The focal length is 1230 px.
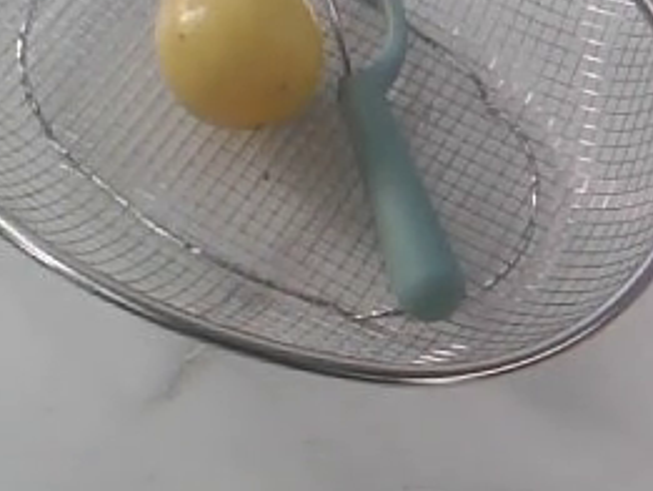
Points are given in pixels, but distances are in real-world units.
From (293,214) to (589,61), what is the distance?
12.5 cm

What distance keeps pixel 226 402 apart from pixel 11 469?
73 mm

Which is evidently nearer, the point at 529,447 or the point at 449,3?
the point at 529,447

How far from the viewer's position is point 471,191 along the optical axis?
0.470m

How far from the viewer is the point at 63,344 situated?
44.7 cm

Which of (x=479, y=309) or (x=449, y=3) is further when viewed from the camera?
(x=449, y=3)

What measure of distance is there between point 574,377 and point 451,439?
51mm

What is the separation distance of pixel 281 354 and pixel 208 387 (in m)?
0.052

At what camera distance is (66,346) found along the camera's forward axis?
0.446 metres

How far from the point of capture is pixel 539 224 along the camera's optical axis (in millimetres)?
461

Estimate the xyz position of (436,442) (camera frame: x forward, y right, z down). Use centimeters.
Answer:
(42.9, 3.8, 6.9)

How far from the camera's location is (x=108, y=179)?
0.474m

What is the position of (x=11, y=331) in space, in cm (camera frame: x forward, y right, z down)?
(44.8, -11.0, 3.0)

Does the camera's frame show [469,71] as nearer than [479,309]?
No

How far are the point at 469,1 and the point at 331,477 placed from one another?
0.649 ft

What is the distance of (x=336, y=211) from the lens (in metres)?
0.467

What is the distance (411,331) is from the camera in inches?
17.50

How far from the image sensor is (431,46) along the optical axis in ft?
1.633

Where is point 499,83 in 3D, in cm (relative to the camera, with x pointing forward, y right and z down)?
(48.7, 6.9, -6.4)

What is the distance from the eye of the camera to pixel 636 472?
0.422m

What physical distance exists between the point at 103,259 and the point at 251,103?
0.253 feet
